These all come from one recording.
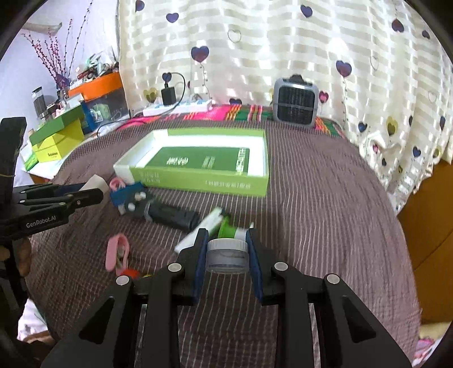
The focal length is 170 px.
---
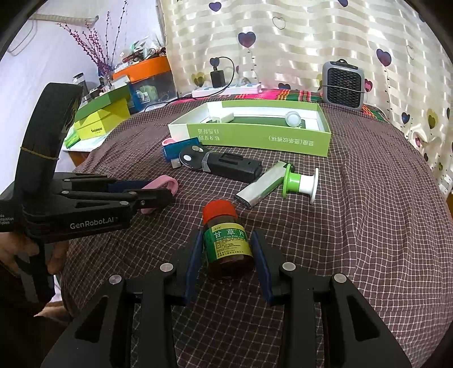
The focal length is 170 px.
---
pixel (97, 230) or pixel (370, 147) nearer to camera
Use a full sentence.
Measured from the camera, the closer of pixel (97, 230) and pixel (370, 147) is pixel (97, 230).
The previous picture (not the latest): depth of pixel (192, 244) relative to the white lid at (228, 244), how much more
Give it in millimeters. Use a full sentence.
The depth gap between the white lid at (228, 244) and the farther pixel (192, 244) is 75 millimeters.
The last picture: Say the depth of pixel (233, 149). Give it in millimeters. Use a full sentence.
From the lens, pixel (233, 149) is about 241 millimeters away.
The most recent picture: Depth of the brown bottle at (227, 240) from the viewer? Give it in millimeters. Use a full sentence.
The camera is separated from the brown bottle at (227, 240) by 105 millimeters.
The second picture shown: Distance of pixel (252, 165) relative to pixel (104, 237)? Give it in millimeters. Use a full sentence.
Between pixel (104, 237) and pixel (252, 165), the distance is 181 millimeters.
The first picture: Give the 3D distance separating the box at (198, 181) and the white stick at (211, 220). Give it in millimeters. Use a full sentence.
From the box at (198, 181) to the white stick at (211, 220) it is 60 millimeters.
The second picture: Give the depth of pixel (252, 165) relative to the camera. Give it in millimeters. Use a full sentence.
Looking through the camera, pixel (252, 165) is about 181 millimeters away.
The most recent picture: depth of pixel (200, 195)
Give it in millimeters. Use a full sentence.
Pixel (200, 195) lies at roughly 178 millimeters from the camera.
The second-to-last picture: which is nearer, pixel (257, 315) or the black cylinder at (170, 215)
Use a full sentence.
Looking at pixel (257, 315) and the black cylinder at (170, 215), what sits nearer the lens is pixel (257, 315).
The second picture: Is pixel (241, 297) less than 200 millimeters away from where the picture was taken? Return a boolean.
true
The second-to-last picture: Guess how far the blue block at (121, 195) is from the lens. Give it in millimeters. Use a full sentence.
Measured from the camera, the blue block at (121, 195) is 215 millimeters away.
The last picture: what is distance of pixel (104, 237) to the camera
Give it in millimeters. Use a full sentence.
Pixel (104, 237) sits 153 millimeters from the camera.
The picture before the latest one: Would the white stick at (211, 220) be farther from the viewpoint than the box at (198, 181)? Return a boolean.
false
